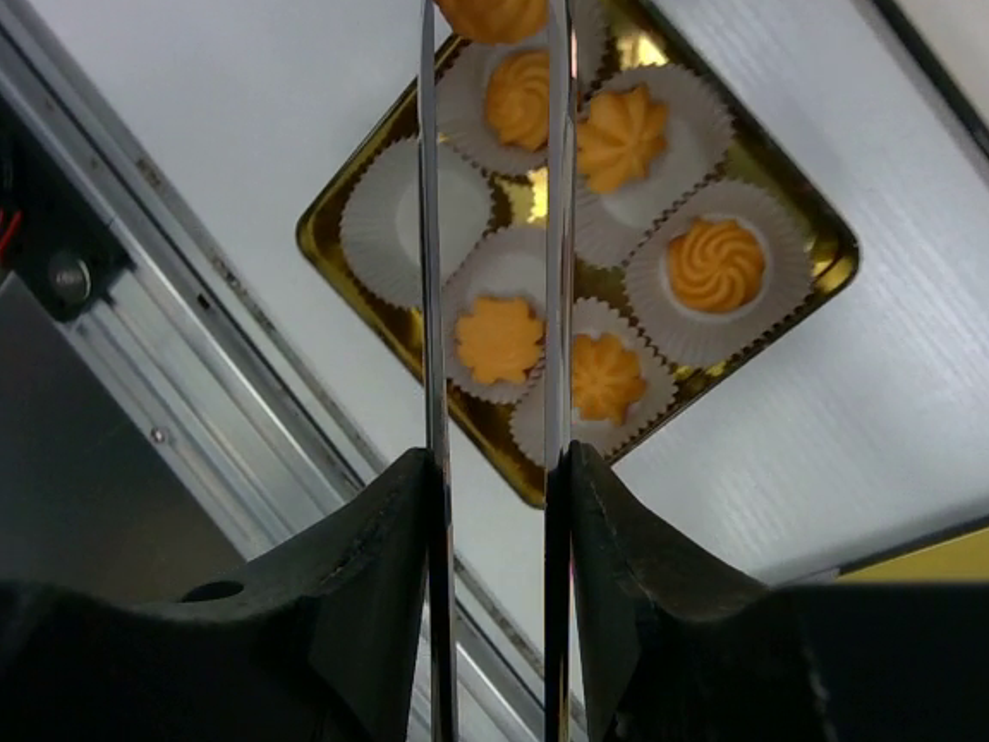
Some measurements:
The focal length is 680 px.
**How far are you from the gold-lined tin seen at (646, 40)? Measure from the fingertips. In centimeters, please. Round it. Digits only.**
18

